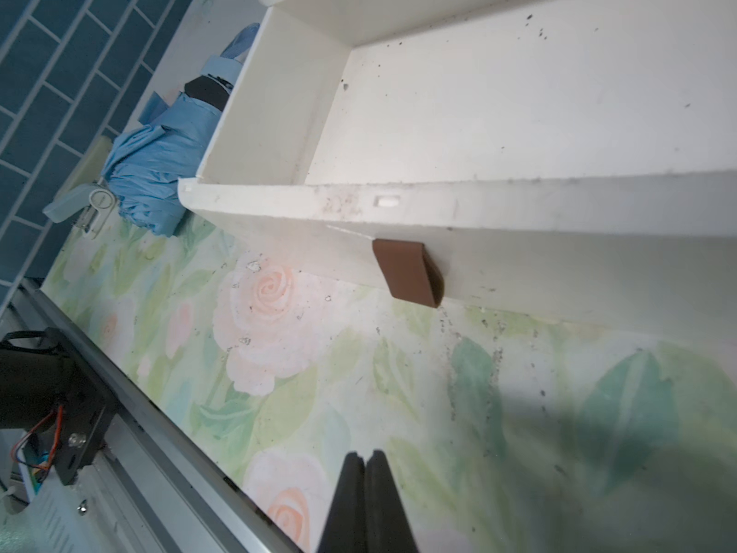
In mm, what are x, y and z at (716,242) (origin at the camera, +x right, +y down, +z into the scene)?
(68, -6, 64)

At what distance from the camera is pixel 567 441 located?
0.397ft

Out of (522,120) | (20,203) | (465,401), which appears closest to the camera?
(465,401)

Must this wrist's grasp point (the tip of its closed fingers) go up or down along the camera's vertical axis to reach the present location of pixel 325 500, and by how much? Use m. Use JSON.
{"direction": "down", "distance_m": 0.053}

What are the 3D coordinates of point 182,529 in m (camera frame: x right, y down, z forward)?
(-0.119, 0.150, 0.189)

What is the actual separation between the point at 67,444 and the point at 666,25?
47.6 cm

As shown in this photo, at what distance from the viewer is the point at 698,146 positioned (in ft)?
0.411

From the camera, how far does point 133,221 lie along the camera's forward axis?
0.276 m

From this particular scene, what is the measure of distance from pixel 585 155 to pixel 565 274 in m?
0.081

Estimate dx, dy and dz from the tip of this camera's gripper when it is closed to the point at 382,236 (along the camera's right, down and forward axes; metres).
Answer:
(0.007, -0.066, 0.013)

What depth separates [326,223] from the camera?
11.1 centimetres

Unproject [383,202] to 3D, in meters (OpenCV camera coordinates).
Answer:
(0.005, -0.021, 0.098)

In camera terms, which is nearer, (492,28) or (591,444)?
(591,444)

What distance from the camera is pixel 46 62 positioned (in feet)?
1.491

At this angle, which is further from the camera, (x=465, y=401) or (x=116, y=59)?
(x=116, y=59)

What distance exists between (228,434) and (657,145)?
0.264m

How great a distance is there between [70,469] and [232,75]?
0.359 metres

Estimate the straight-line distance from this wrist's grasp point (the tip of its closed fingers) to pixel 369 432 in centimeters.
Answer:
6.6

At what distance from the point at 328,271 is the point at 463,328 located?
8.1cm

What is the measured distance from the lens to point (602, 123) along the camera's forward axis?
5.67 inches

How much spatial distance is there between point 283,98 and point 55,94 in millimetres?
523

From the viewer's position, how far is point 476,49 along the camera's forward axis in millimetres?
189

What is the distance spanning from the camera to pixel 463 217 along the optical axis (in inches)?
3.33

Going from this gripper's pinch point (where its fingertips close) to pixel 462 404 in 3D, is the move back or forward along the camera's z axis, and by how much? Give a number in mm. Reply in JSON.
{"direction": "forward", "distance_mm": 47}

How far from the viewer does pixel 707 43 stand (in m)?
0.135

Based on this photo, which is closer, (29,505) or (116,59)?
(29,505)

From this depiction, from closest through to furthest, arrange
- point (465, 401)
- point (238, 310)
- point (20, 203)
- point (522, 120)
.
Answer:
point (465, 401) → point (522, 120) → point (238, 310) → point (20, 203)
